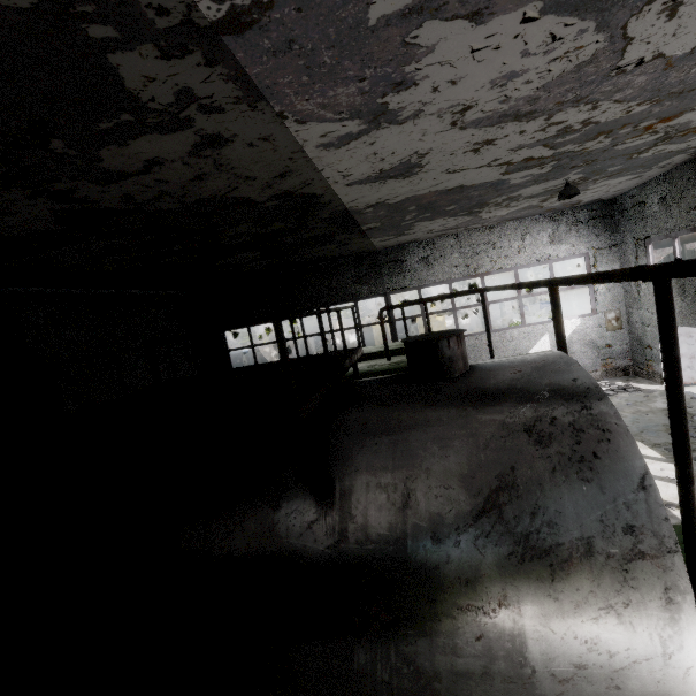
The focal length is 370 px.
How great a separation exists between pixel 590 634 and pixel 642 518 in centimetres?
93

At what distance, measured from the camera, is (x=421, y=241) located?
1535 centimetres

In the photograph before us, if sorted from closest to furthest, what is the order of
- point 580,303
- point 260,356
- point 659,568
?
1. point 659,568
2. point 580,303
3. point 260,356

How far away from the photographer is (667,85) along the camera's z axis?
16.9 ft

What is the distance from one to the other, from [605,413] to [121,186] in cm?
627

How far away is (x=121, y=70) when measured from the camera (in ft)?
9.59

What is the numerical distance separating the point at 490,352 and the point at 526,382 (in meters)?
7.31

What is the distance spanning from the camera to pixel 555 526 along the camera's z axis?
9.42 feet

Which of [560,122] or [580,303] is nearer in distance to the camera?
[560,122]

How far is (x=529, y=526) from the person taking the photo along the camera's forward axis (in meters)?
2.91

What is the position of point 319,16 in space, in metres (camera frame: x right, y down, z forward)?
(-0.22, -2.53, 2.77)

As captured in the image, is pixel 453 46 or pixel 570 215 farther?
pixel 570 215

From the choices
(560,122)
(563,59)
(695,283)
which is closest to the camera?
(563,59)

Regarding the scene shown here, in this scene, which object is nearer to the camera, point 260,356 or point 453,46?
point 453,46

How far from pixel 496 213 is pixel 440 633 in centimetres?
1240

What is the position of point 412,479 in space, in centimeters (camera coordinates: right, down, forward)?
(57, 116, 327)

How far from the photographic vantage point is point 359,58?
3.32 meters

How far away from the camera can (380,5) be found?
9.10ft

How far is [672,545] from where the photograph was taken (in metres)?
2.67

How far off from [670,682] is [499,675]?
1166 millimetres

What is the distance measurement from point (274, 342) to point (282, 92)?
13964mm

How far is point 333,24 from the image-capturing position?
113 inches

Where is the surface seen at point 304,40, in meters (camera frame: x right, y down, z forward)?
(-0.36, -2.53, 2.98)
